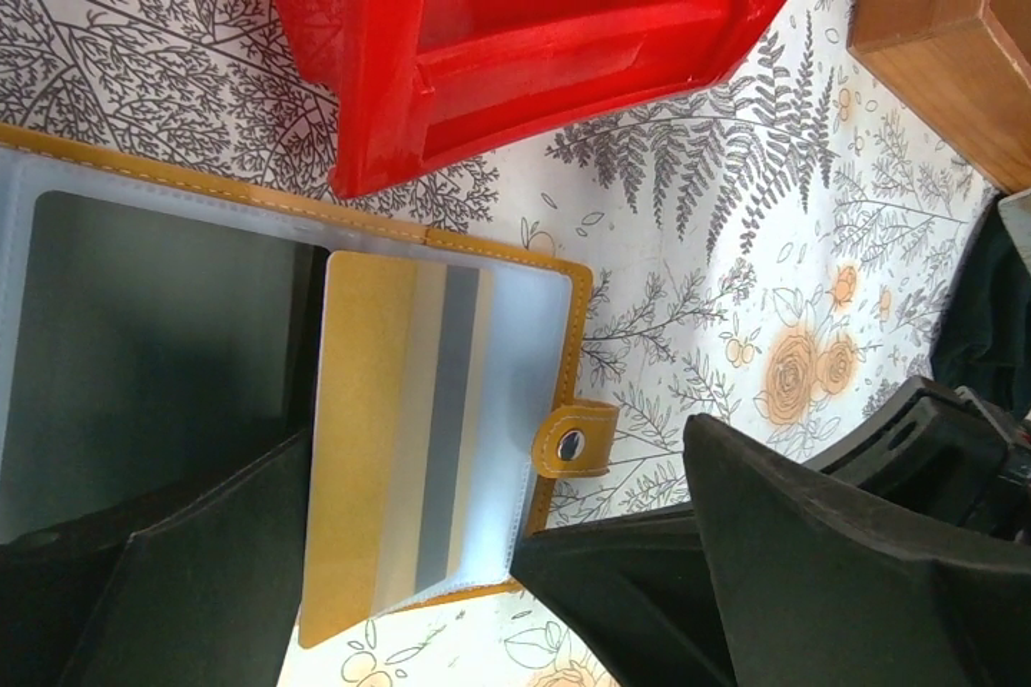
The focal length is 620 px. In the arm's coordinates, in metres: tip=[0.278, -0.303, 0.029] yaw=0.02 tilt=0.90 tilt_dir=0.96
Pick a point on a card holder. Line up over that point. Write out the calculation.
Card holder: pixel (456, 425)
Going straight down, the gripper lands at: (475, 411)
Error right in the picture: about -0.006 m
Error up in the picture: about -0.003 m
Picture right, in the arm's axes = (cos(yaw), sin(yaw)) = (cos(0.02), sin(0.02)) = (1.000, 0.020)
Picture up, in the arm's axes = (-sin(yaw), cos(yaw)) = (-0.020, 1.000)
Move = error right * picture right + error up * picture up = -0.006 * (1.000, 0.020) + (-0.003) * (-0.020, 1.000) = (-0.006, -0.003) m
New position = tip + move = (0.278, -0.303) + (-0.006, -0.003) = (0.272, -0.306) m
Distance to move = sqrt((-0.006)^2 + (-0.003)^2) = 0.007 m
Lined up before moving (within 0.02 m)? 0.007 < 0.02, so yes
